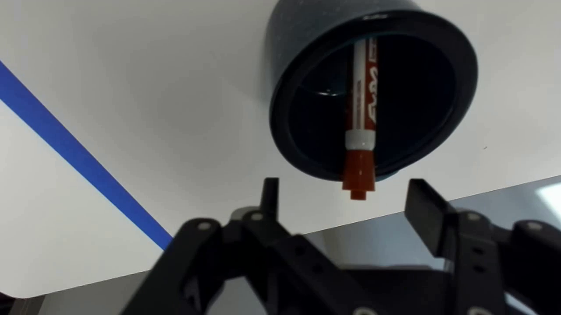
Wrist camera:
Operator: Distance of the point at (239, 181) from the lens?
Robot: The camera is 32 centimetres from the point at (239, 181).
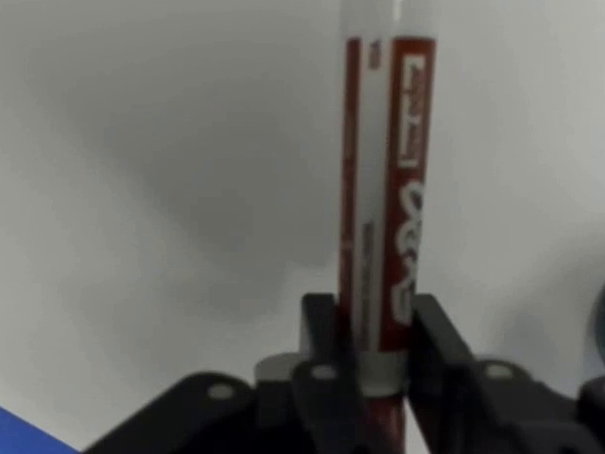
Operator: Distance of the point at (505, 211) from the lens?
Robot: The camera is 20 centimetres from the point at (505, 211).
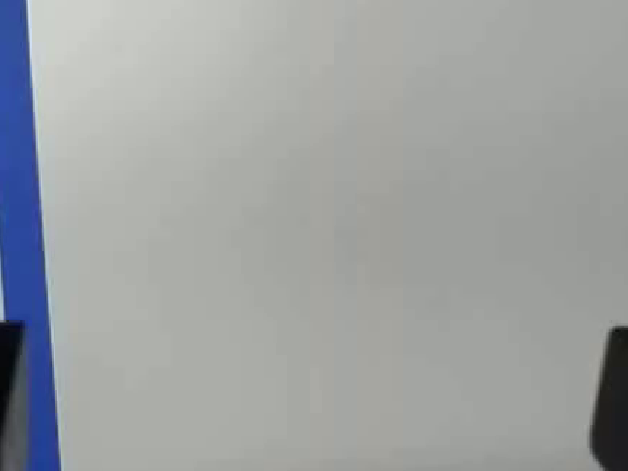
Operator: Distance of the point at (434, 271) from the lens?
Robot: The camera is 53 centimetres from the point at (434, 271).
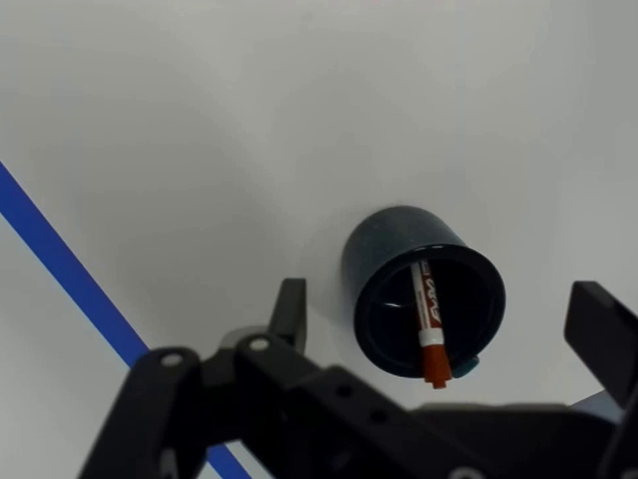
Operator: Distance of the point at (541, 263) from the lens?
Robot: The camera is 41 centimetres from the point at (541, 263).
